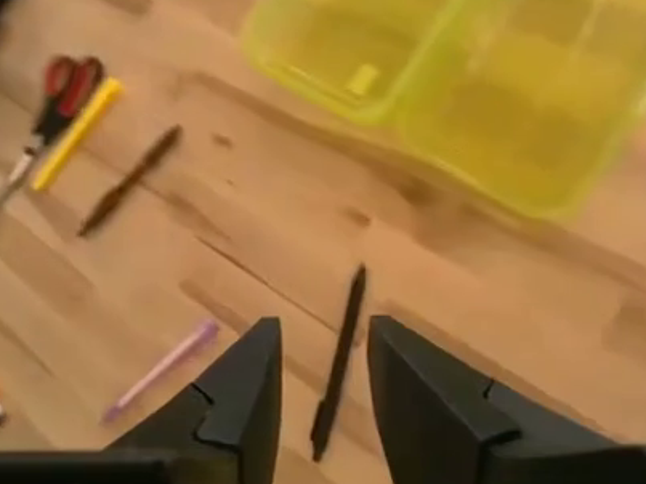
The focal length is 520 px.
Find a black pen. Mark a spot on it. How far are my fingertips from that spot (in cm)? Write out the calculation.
Where the fingertips would meet: pixel (335, 344), depth ~ 10.9 cm
Black pen: pixel (337, 363), depth ~ 38.2 cm
Forward = object depth - fingertip depth = 38.2 - 10.9 = 27.3 cm
Right of the fingertips ~ 2.8 cm
Down from the fingertips ~ 6.0 cm
Total distance = sqrt(forward**2 + right**2 + down**2) = sqrt(27.3**2 + 2.8**2 + 6.0**2) = 28.1 cm
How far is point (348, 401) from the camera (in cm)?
37.4
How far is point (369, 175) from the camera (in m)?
0.40
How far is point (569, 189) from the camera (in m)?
0.35
